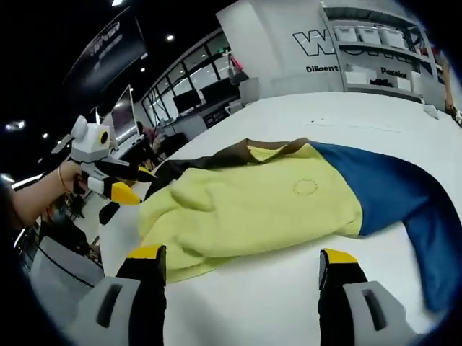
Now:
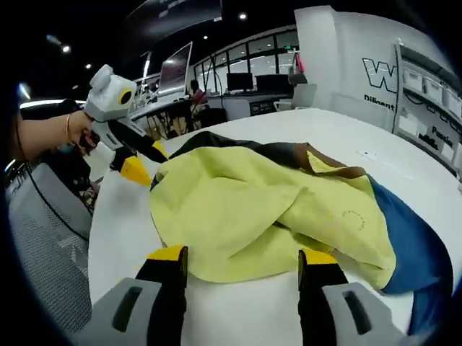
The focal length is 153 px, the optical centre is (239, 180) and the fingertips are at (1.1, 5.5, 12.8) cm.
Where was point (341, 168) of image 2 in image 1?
[283, 147]
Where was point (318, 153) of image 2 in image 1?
[259, 142]
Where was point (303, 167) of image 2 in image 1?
[250, 161]
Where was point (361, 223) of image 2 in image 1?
[314, 186]
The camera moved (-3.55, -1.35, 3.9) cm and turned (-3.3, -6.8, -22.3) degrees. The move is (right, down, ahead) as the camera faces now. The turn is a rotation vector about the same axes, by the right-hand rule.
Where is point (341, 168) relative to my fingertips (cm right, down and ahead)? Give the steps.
In image 1: (283, 147)
Lens distortion: too large to triangulate
Depth by eye ≈ 20.5 cm
Right of the camera ≈ 16.4 cm
Down from the camera ≈ -2.0 cm
Offset = (right, down, depth) - fingertips = (16.4, -2.0, 20.5) - (1.1, 5.5, 12.8) = (15.3, -7.5, 7.7) cm
Would the fingertips close on that exact spot? no
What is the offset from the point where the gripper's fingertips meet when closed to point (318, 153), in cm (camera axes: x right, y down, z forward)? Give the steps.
In image 1: (259, 142)
Lens distortion: too large to triangulate
Depth by eye ≈ 23.8 cm
Right of the camera ≈ 13.8 cm
Down from the camera ≈ -4.8 cm
Offset = (right, down, depth) - fingertips = (13.8, -4.8, 23.8) - (1.1, 5.5, 12.8) = (12.7, -10.3, 11.0) cm
Would the fingertips close on that exact spot? no
